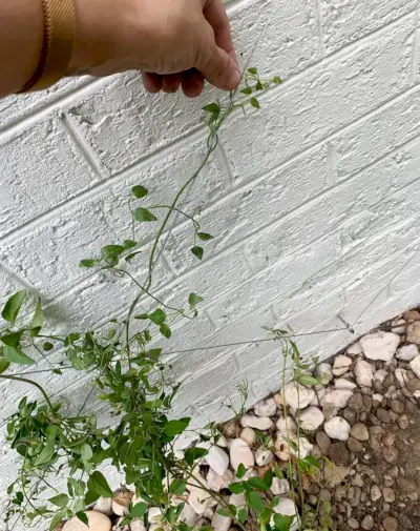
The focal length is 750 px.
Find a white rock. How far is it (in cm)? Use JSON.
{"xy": [380, 345], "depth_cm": 118.8}
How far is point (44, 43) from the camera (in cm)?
57.4
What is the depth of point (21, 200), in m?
0.734
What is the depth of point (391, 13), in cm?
79.6
